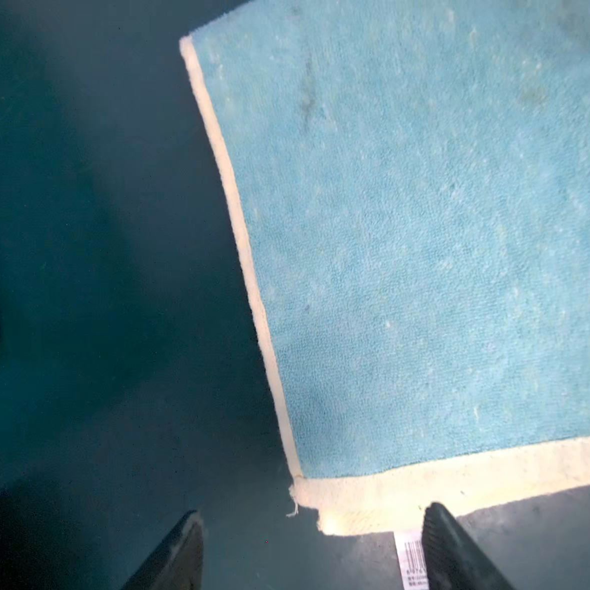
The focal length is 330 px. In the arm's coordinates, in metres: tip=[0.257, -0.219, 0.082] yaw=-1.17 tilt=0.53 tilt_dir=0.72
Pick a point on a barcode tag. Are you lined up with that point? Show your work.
Barcode tag: pixel (407, 538)
Going straight down, the gripper lands at: (333, 441)
Offset right in the image ≈ 0.036 m
Offset up in the image ≈ -0.041 m
Image right, in the arm's axes = (cos(yaw), sin(yaw)) = (cos(-1.17), sin(-1.17)) = (0.390, -0.921)
Image up, in the arm's axes = (-sin(yaw), cos(yaw)) = (0.921, 0.390)
Move = offset right × image right + offset up × image up = 0.036 × (0.390, -0.921) + (-0.041) × (0.921, 0.390) = (-0.024, -0.049) m
Goal = tip + move = (0.257, -0.219) + (-0.024, -0.049) = (0.233, -0.268) m
Length of the move = √((-0.024)² + (-0.049)²) = 0.055 m
Lined up (within 0.02 m)? 0.055 ≥ 0.02, so no
